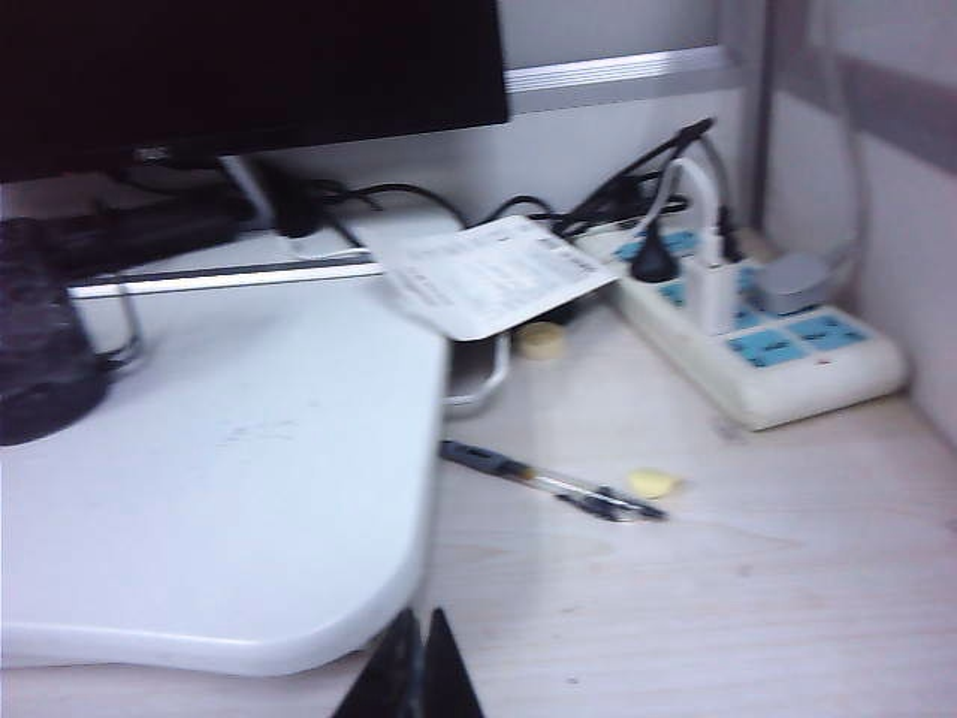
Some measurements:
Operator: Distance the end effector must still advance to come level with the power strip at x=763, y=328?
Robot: 31.3 centimetres
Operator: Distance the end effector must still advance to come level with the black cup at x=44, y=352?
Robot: 23.7 centimetres
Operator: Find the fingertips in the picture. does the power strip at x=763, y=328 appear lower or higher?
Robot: Higher
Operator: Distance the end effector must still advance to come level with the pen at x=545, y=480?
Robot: 21.9 centimetres
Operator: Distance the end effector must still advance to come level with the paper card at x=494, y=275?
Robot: 35.9 centimetres
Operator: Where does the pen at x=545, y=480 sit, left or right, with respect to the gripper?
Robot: Right
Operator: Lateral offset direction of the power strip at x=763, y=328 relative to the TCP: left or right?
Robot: Right
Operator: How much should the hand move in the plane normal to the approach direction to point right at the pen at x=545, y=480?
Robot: Right 3.6 centimetres, then down 17.0 centimetres
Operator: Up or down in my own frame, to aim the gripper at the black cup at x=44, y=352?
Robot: Down
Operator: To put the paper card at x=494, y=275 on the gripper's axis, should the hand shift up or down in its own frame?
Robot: Down
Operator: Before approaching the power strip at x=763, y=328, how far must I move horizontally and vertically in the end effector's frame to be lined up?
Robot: Right 17.4 centimetres, then down 12.5 centimetres
